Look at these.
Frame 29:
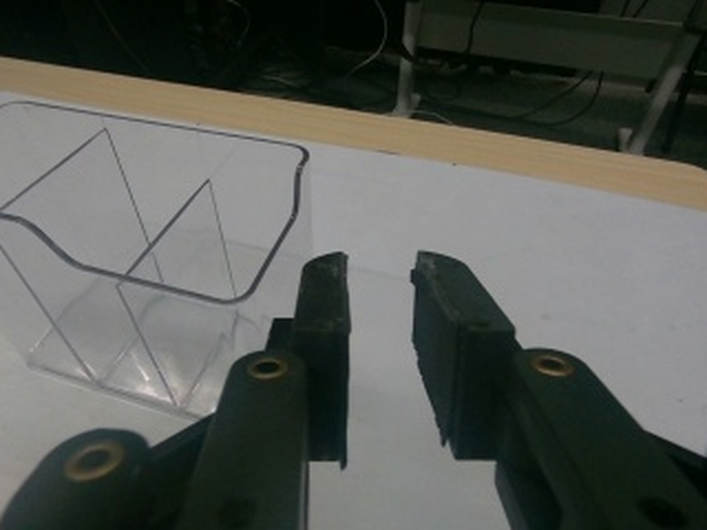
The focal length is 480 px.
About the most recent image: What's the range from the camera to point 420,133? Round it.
roughly 0.4 m
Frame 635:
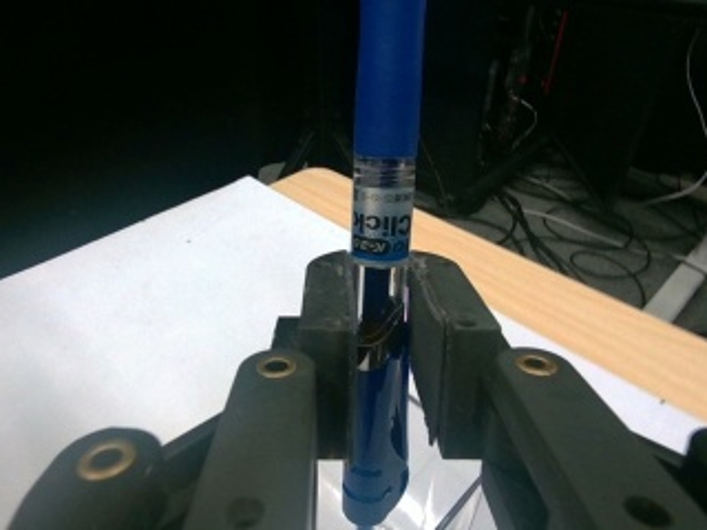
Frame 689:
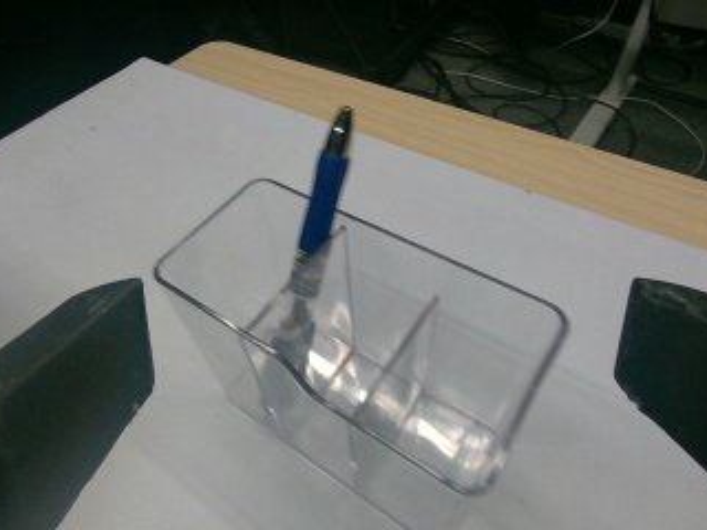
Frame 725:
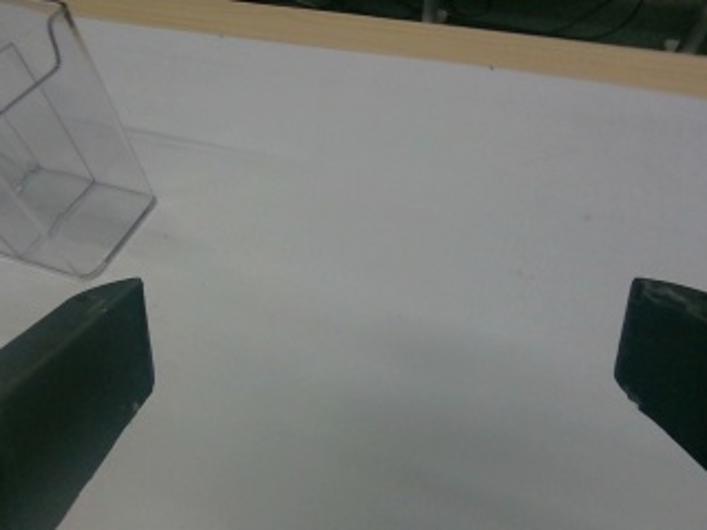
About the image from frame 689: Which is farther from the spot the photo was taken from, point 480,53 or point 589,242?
point 480,53
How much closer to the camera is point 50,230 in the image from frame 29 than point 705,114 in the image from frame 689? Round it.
1.2 m
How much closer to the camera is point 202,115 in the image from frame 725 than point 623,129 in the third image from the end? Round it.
1.1 m
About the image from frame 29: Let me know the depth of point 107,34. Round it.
roughly 1.3 m
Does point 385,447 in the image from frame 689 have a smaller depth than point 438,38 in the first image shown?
yep
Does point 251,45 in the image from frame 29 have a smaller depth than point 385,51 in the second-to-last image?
nope
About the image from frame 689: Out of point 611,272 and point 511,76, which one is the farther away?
point 511,76
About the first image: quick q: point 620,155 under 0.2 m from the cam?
nope
